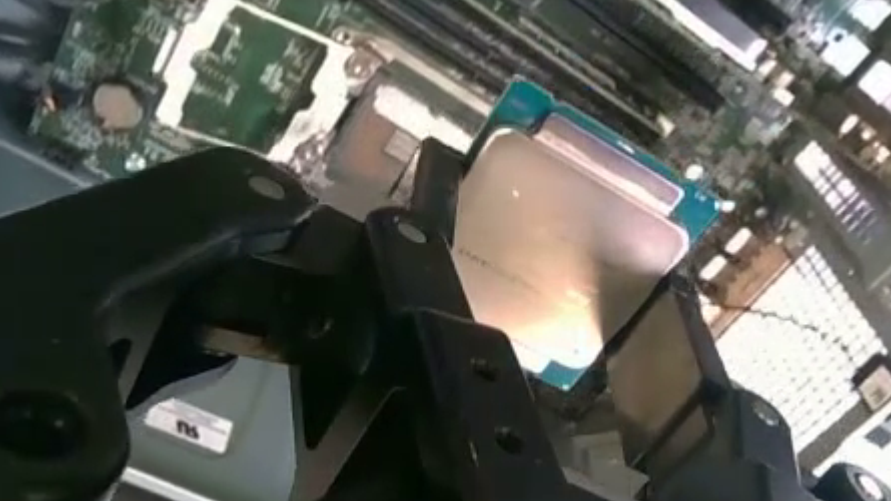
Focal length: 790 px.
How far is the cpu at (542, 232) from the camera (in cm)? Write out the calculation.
True size ≈ 4.0 cm
Opposite edges: (464, 181), (645, 299)
Size in the image = √((645 - 464)² + (299 - 181)²) = 216 px
Depth = focal length · true size / size in the image = 790 · 4.0 / 216 = 14.6 cm
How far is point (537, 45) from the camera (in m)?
0.331
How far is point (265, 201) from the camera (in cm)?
10.3
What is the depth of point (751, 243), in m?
0.368
